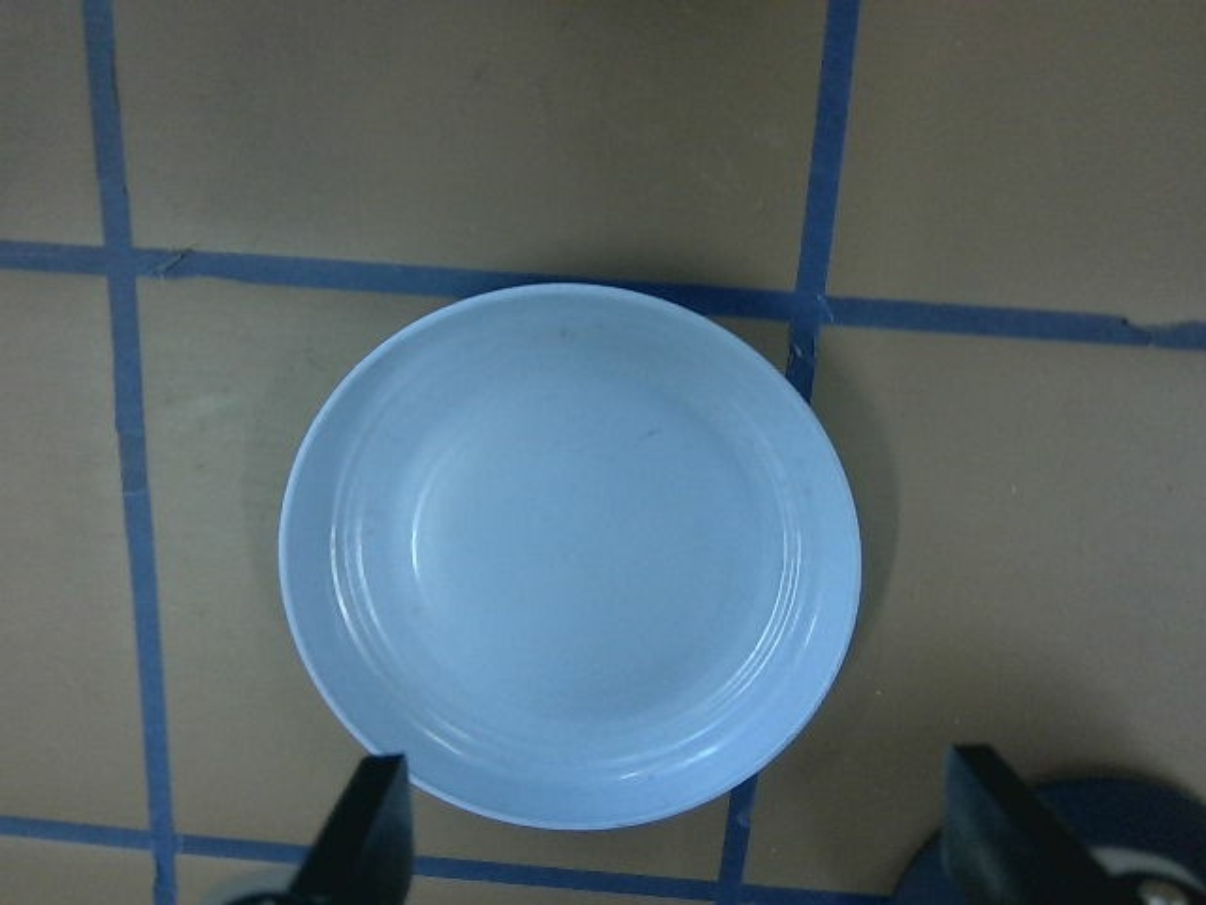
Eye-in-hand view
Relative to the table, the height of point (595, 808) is 2 cm.
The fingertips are 16 cm off the table.
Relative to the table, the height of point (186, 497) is 0 cm.
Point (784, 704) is 2 cm above the table.
